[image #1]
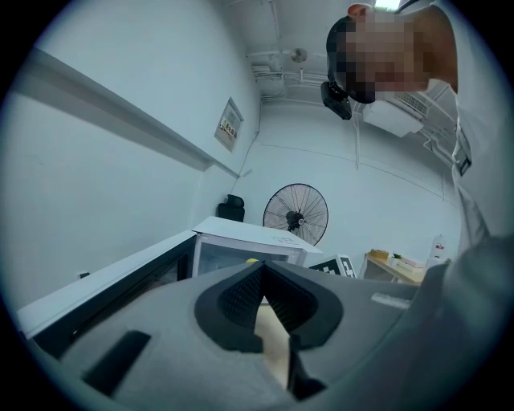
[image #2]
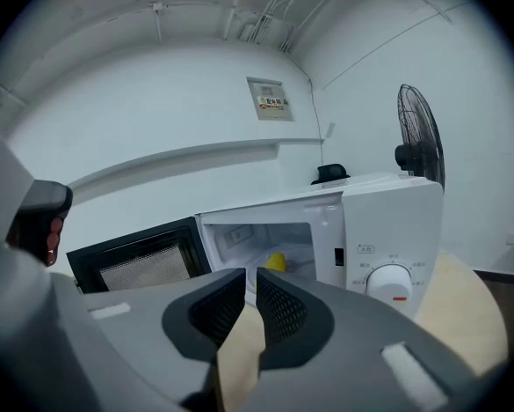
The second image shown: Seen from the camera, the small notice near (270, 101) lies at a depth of one hundred nineteen centimetres.
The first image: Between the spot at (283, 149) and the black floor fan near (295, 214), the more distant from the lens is the spot at (283, 149).
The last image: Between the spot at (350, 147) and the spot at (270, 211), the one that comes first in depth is the spot at (270, 211).
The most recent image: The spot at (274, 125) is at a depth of one hundred sixteen centimetres.
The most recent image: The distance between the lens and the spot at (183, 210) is one hundred one centimetres.
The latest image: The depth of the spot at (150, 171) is eighty-nine centimetres.
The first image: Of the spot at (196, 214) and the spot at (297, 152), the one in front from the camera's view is the spot at (196, 214).
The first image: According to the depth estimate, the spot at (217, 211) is one hundred fifty centimetres from the camera.
